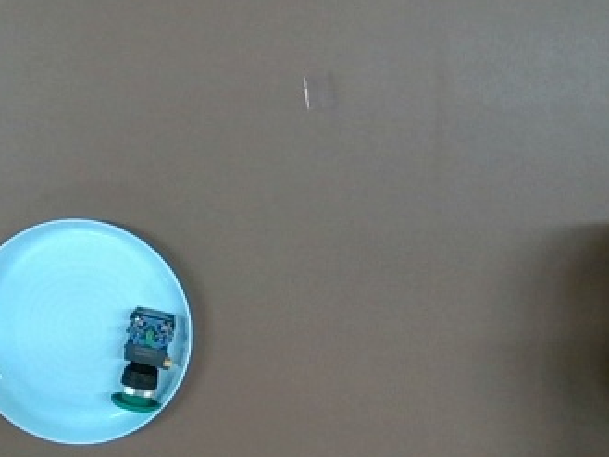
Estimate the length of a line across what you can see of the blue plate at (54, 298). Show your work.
Real size ~ 18.1 cm
Opposite edges: (77, 221), (77, 443)
Size in pixels = 443 - 221 = 222 px
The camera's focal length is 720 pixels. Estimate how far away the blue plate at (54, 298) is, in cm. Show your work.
Distance = focal length * real size / size in pixels = 720 * 18.1 / 222 = 58.7 cm
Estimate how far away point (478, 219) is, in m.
0.579
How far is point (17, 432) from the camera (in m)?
0.600
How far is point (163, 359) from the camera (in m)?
0.564
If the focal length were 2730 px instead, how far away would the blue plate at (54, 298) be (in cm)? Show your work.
Distance = focal length * real size / size in pixels = 2730 * 18.1 / 222 = 222.6 cm
